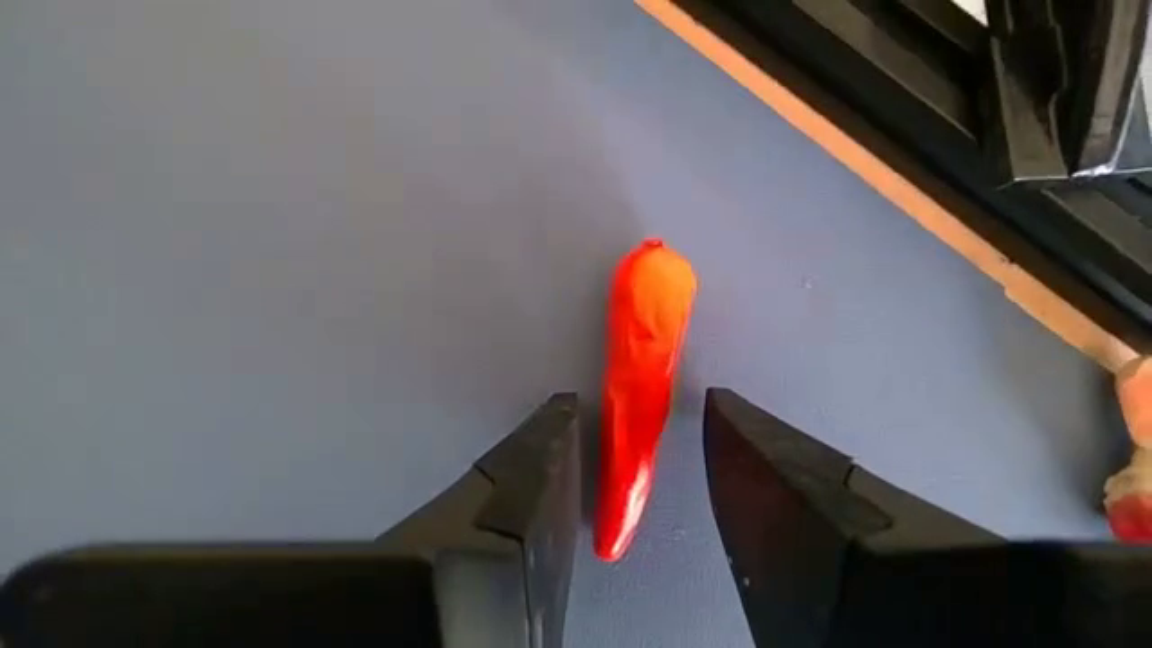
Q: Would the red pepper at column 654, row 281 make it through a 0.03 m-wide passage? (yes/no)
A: Yes
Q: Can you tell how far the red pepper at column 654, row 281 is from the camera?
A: Along the camera's viewing axis, the red pepper at column 654, row 281 is 10 cm out.
